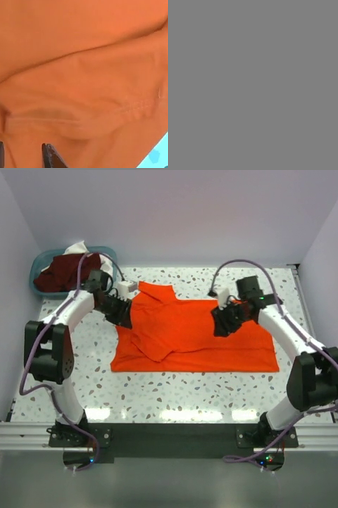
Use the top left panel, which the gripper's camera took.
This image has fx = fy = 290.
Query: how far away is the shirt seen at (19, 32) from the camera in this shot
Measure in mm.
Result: ~210 millimetres
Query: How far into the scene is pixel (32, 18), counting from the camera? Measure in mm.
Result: ~213 millimetres
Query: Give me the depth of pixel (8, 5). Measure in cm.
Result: ~20.2 centimetres
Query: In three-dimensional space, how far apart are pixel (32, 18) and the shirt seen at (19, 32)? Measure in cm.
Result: ~1.4 centimetres
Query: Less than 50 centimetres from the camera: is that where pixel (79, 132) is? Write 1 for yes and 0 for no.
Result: 1
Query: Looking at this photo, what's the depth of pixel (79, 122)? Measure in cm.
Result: ~24.6 centimetres
